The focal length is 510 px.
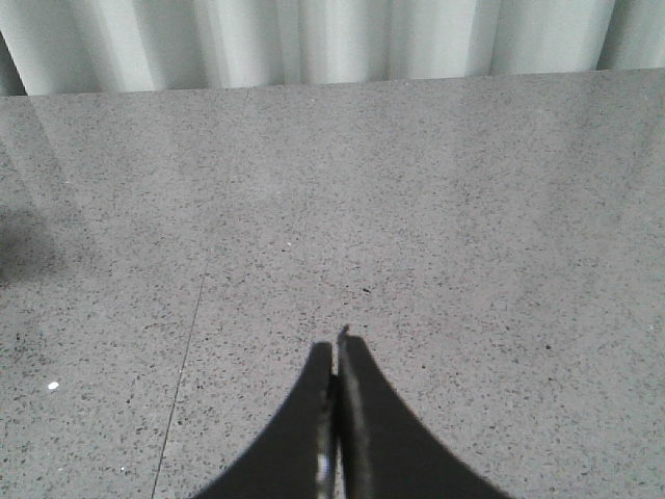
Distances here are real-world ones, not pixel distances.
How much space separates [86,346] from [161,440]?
94 mm

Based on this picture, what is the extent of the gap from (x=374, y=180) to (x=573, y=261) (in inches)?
7.23

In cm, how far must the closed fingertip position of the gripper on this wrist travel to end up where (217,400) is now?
21.8

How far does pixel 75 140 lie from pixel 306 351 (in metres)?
0.381

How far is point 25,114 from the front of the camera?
1.979ft

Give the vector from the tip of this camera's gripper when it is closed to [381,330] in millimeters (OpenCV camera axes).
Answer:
(33, 31, 232)

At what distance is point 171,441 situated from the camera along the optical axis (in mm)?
293

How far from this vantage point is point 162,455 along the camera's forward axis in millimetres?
287

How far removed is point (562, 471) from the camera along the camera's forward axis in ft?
0.899

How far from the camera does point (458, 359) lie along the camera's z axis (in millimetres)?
328

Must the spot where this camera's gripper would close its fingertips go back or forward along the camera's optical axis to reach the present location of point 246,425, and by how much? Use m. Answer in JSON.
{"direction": "forward", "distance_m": 0.182}

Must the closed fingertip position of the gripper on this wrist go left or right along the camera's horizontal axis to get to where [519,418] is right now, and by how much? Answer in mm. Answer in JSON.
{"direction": "right", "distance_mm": 106}

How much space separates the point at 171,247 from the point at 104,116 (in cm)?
26.3

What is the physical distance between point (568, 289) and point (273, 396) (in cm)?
22.3

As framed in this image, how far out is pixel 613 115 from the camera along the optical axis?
56.0cm

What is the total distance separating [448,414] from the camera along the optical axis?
300 mm

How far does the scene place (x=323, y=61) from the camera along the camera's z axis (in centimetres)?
63.5

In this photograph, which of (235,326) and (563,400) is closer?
(563,400)

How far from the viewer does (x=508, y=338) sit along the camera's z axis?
34.0 cm

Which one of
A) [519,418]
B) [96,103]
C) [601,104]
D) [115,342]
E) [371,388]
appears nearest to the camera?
[371,388]

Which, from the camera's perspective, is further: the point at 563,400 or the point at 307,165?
the point at 307,165

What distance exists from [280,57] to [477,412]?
0.490 metres

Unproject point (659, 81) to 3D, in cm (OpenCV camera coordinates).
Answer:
(39.7, -18.7, 62.0)

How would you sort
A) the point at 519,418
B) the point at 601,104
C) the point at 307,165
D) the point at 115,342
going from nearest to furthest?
the point at 519,418, the point at 115,342, the point at 307,165, the point at 601,104

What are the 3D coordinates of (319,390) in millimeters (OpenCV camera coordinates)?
(-2, 27, 89)

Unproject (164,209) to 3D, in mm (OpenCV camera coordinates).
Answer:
(-147, -25, 457)
